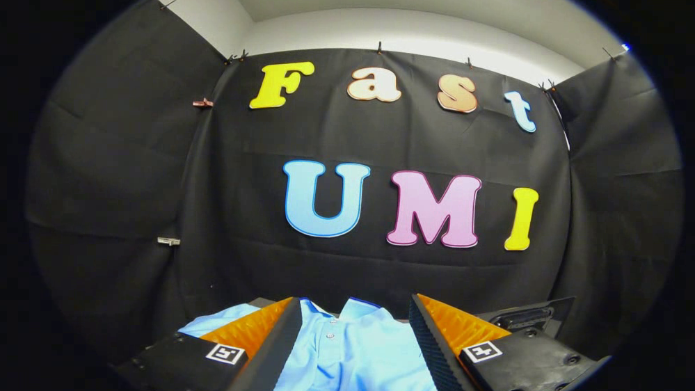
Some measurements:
* **camera-nearest of point [508, 133] and point [269, 60]:** point [508, 133]
* **point [492, 303] depth (from camera):** 76.0 centimetres
* **distance point [212, 310] to point [236, 158]:** 89.8 centimetres
* **3D distance between point [492, 303] and point [198, 280]:** 141.3 centimetres
